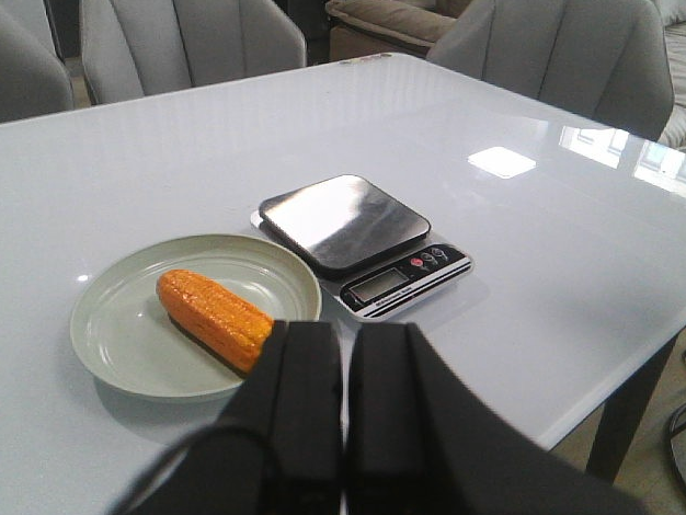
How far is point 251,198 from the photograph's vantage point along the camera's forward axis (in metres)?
0.644

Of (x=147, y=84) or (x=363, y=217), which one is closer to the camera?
(x=363, y=217)

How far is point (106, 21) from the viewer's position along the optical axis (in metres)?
1.050

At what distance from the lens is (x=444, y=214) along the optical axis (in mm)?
635

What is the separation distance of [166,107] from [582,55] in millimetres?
804

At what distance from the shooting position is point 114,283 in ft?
1.562

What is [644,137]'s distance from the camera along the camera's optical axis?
102.9 centimetres

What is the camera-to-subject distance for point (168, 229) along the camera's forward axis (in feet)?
1.922

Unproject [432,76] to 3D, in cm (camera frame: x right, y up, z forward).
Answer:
(17.5, 35.6, 104.3)

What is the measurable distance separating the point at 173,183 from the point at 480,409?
0.640 meters

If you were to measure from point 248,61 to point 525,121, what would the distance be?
2.190ft

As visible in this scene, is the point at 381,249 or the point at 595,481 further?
the point at 381,249

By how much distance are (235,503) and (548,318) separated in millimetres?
479

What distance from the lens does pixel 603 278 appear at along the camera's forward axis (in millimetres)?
549

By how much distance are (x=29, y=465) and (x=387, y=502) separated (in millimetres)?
368

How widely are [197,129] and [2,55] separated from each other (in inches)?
17.11

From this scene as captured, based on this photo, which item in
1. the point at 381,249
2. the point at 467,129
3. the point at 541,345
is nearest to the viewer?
the point at 541,345

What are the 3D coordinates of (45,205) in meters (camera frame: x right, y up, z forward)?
(-0.337, 0.059, 0.615)

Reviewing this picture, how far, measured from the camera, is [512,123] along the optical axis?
86.6cm

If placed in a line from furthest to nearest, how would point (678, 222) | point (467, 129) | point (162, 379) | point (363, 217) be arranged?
1. point (467, 129)
2. point (678, 222)
3. point (363, 217)
4. point (162, 379)

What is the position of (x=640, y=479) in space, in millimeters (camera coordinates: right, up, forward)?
(617, -459, 1138)

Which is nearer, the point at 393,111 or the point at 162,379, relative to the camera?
the point at 162,379

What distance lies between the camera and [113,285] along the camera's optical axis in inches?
18.70
